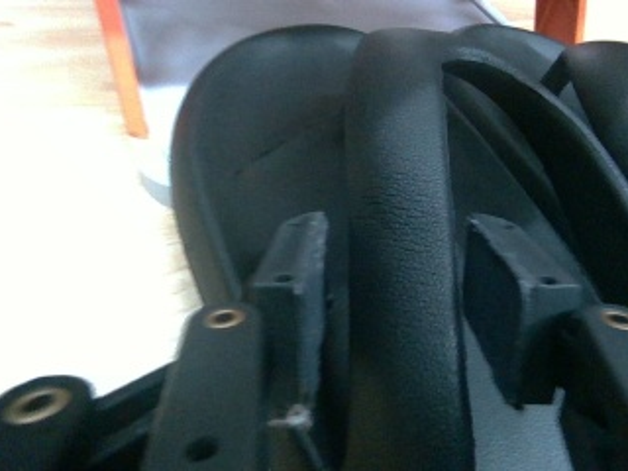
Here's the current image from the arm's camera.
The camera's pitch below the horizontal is 53 deg.
